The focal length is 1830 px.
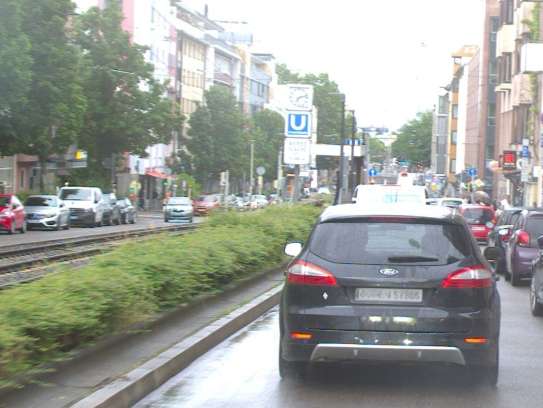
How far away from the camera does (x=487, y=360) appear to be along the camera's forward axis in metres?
13.9

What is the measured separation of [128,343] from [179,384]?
0.94 m

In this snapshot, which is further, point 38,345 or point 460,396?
point 460,396

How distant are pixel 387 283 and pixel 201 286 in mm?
6964

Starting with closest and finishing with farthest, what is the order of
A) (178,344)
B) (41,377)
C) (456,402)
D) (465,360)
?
(41,377) < (456,402) < (465,360) < (178,344)

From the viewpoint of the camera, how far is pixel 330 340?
1379cm

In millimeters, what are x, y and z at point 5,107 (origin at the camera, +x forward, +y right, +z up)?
(65649, -9481, 3428)

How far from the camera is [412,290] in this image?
1381cm

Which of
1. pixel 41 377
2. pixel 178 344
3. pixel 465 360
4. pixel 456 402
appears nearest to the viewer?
pixel 41 377

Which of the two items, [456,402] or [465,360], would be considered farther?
[465,360]

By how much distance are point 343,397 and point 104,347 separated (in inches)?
75.6

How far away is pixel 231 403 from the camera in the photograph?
1295 centimetres

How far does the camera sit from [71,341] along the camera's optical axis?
13.6 m

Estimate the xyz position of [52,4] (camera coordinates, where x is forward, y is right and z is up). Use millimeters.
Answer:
(76123, -9073, 8200)

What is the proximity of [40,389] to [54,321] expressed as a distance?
147 centimetres

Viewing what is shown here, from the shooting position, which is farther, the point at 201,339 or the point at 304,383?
the point at 201,339

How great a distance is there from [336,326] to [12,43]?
5987 cm

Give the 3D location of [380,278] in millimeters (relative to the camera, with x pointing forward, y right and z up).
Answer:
(13771, 823, -556)

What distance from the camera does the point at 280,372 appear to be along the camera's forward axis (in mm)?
14089

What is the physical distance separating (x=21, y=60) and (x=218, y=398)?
53.3 meters

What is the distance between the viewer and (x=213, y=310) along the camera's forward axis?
20.1 metres

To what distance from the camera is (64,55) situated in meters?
72.6

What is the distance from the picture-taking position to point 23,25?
2623 inches
